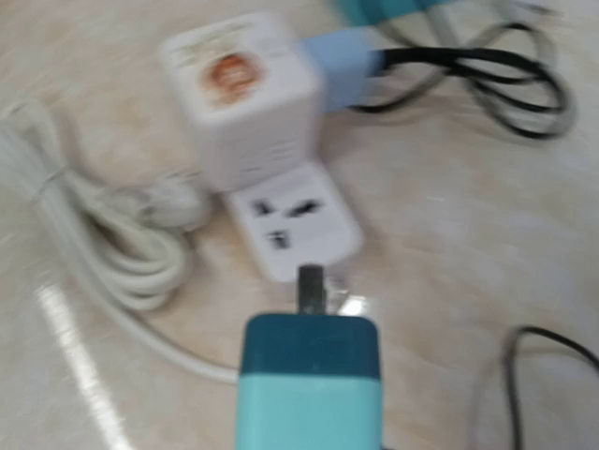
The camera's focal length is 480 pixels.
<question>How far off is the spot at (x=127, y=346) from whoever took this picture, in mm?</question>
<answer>It's 238 mm away.</answer>
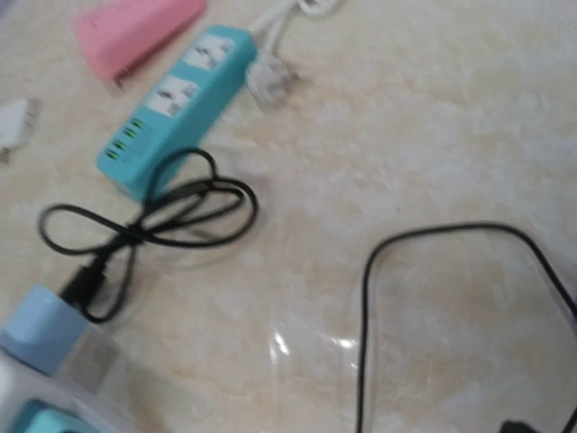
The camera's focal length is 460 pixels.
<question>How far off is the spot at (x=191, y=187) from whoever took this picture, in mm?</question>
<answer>It's 297 mm away.</answer>
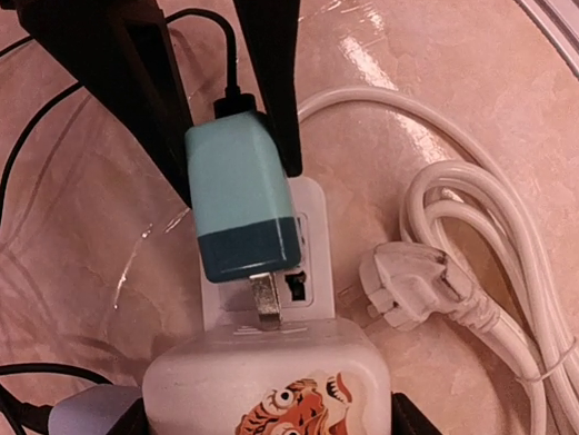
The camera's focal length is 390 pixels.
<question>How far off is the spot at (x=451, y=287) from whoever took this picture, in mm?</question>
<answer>It's 128 mm away.</answer>
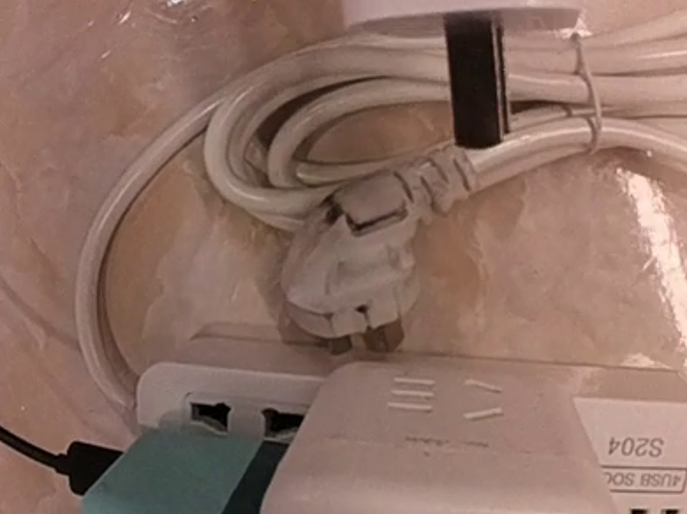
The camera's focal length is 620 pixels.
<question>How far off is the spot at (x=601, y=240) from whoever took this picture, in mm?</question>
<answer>It's 167 mm away.</answer>
